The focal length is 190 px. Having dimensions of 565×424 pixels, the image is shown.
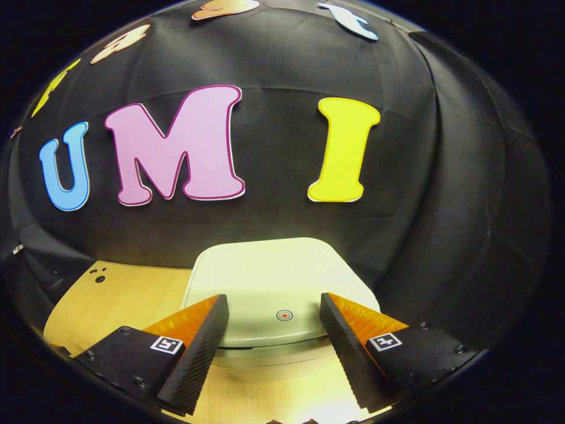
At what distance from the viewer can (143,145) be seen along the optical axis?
319 mm

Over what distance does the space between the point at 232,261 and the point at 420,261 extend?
0.611 m

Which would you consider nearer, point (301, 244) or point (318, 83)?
point (301, 244)

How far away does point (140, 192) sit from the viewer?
0.379 metres

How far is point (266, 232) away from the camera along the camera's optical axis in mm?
509

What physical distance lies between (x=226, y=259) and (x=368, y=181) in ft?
1.335

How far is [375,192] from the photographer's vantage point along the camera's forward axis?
0.477 meters

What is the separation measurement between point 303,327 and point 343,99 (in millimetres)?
469

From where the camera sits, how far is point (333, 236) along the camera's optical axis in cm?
54.4

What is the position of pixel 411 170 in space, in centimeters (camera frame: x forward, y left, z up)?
(45.0, -38.4, 14.1)

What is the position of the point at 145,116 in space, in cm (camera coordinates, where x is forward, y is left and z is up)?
(28.3, 30.2, 25.0)

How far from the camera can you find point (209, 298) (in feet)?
0.429

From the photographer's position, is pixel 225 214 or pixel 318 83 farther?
pixel 225 214

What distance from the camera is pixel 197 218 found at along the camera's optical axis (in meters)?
0.454

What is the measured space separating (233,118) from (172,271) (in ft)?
2.021

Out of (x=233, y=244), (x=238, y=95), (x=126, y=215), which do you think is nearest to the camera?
(x=233, y=244)

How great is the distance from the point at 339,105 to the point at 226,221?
1.393 feet

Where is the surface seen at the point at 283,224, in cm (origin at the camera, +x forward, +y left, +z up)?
(49.9, -0.3, -3.6)

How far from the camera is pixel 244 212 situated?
18.28 inches

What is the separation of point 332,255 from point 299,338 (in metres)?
0.148

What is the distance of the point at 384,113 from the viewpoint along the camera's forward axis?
0.366m

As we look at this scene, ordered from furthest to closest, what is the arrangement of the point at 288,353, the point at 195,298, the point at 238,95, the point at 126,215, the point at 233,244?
1. the point at 126,215
2. the point at 238,95
3. the point at 233,244
4. the point at 195,298
5. the point at 288,353

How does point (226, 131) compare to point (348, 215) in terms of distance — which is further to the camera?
point (348, 215)
